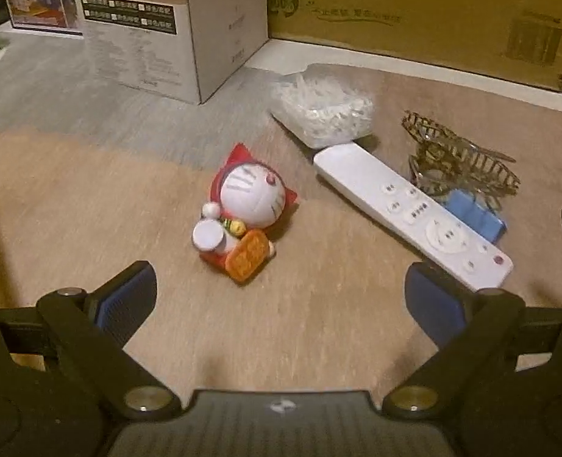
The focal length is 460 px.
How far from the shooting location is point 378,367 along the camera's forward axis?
226 millimetres

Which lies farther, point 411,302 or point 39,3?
point 39,3

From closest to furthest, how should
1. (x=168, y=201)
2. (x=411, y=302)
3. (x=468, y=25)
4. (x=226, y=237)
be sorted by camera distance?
(x=411, y=302) → (x=226, y=237) → (x=168, y=201) → (x=468, y=25)

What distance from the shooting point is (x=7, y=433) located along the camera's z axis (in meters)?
0.051

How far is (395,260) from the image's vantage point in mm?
269

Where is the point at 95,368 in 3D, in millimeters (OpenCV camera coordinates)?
(-31, 25, 71)

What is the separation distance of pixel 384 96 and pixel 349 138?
0.095 metres

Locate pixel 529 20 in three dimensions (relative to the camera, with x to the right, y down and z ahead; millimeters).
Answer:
(232, -183, 343)

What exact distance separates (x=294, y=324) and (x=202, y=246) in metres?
0.064

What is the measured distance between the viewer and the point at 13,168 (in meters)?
0.319

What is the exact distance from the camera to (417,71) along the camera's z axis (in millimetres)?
407

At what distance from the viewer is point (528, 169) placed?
0.317 metres

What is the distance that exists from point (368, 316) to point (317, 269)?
4.1 cm

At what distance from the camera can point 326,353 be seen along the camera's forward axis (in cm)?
23.1

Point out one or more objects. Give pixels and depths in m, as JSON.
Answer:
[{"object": "cat figurine", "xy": [242, 219], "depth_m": 0.253}, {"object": "white remote", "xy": [413, 213], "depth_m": 0.271}]

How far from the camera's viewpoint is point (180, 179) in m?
0.313

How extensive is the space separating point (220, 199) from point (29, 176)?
0.171 meters

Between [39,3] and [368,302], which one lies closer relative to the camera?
[368,302]
